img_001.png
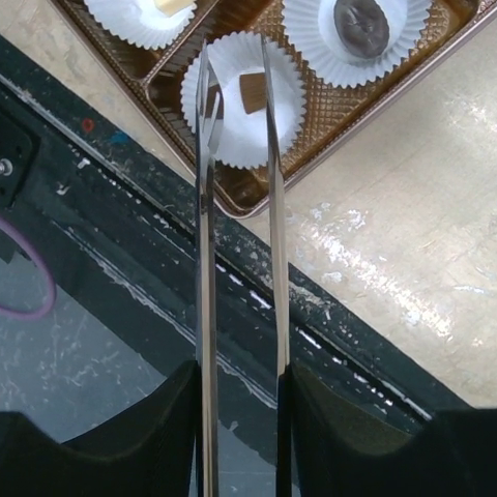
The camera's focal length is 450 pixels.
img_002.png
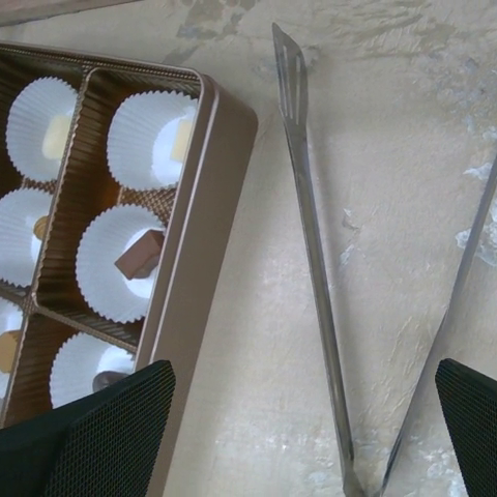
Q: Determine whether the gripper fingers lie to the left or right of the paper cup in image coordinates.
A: Right.
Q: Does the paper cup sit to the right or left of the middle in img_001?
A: Right.
